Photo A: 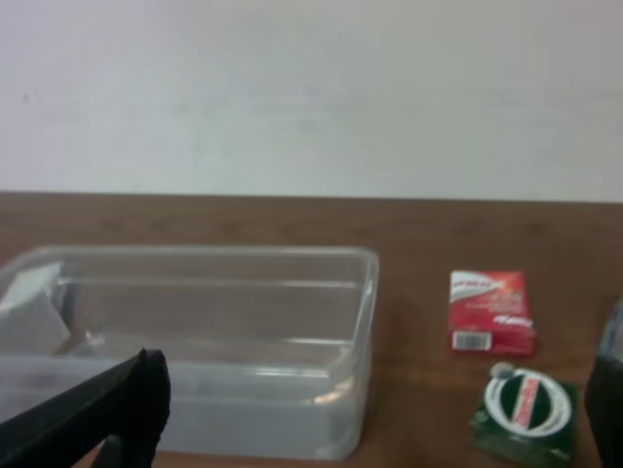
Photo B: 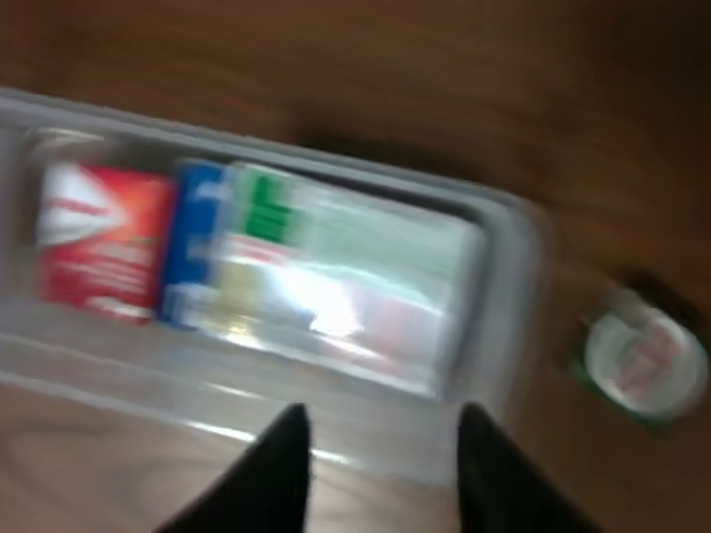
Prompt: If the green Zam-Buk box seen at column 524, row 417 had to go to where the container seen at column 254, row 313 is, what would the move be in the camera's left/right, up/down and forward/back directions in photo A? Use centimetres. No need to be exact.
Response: left 21 centimeters, up 5 centimeters, forward 11 centimeters

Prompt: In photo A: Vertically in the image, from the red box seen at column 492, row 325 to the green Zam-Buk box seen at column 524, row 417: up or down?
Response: down

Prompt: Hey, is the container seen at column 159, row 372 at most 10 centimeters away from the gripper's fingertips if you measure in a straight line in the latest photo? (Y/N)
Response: N

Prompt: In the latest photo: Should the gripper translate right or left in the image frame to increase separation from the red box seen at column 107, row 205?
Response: right

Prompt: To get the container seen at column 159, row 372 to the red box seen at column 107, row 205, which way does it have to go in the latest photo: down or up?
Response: up

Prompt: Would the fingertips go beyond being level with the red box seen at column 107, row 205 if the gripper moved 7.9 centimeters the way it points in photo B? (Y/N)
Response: N

